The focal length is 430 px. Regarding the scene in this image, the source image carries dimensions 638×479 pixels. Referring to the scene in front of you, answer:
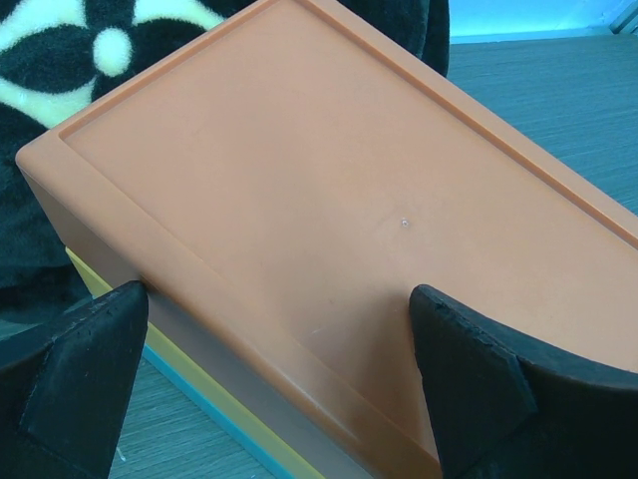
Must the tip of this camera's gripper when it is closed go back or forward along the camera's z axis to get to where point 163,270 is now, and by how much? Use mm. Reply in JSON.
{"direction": "back", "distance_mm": 20}

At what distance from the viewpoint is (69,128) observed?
142mm

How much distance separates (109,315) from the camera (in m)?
0.113

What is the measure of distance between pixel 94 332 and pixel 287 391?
0.056 metres

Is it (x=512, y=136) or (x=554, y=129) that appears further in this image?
(x=554, y=129)

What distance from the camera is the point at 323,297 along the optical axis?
143 millimetres

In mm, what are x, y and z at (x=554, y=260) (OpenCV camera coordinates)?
(91, 8, 175)

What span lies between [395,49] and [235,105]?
0.273ft

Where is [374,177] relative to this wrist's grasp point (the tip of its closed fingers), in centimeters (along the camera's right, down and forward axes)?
(3.6, -4.3, 2.1)

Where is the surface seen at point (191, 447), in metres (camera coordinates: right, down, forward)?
(-0.092, 0.150, 0.301)

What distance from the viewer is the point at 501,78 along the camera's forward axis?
1.930ft

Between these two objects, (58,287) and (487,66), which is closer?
(58,287)

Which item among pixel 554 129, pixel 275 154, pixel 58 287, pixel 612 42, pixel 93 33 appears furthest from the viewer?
pixel 612 42

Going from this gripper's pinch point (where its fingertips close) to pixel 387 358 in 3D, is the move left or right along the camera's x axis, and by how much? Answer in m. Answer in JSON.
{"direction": "right", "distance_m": 0.037}

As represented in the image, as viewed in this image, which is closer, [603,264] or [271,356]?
[271,356]

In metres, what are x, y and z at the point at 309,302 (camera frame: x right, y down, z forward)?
(-0.003, 0.021, 0.141)

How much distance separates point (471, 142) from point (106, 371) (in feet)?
0.541

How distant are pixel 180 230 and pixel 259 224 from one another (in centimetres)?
2.7

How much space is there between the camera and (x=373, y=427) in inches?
4.90

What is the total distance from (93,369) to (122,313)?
0.021 metres

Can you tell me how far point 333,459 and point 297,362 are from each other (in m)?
0.040

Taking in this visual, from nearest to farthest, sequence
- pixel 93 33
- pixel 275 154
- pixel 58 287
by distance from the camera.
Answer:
pixel 275 154 → pixel 93 33 → pixel 58 287

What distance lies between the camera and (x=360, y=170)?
6.66 inches

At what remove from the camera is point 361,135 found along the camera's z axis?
0.580ft

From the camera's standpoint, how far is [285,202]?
0.154 m

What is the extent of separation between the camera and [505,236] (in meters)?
0.174

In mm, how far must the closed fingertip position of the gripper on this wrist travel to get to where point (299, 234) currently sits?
22
